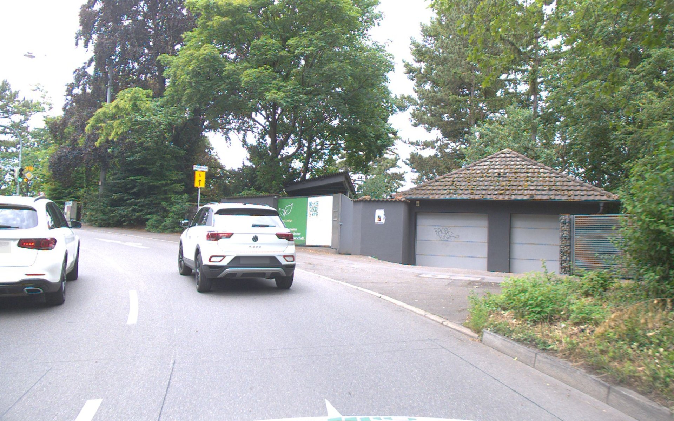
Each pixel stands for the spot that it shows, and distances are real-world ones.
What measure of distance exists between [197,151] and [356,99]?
603 inches

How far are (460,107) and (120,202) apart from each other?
1973 centimetres

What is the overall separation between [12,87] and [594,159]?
67.2 meters

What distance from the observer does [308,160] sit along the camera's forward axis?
30527 millimetres

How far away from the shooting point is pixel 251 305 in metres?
8.84

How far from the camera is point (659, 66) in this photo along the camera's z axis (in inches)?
828

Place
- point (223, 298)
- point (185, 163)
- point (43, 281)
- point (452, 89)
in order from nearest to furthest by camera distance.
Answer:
point (43, 281)
point (223, 298)
point (452, 89)
point (185, 163)

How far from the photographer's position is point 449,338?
22.0 feet

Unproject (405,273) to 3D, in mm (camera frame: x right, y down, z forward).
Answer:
(1610, 1607, 14431)

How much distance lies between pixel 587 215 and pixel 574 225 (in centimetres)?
286

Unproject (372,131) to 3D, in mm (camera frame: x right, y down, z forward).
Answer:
(1357, -3235, 25460)

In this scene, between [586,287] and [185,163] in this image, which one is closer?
[586,287]

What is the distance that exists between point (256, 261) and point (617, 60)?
797 cm

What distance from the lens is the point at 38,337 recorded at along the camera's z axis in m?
6.76

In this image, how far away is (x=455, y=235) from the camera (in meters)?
19.9

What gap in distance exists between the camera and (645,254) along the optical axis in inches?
272

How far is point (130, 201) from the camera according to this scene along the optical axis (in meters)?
30.5

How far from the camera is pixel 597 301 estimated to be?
7380 mm

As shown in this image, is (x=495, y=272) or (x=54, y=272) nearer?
(x=54, y=272)

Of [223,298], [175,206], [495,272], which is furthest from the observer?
[175,206]

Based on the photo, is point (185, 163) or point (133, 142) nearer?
point (133, 142)

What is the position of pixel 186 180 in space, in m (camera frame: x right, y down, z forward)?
(-9.19, -1.49, 33.38)

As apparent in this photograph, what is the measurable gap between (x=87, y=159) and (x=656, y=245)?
1197 inches
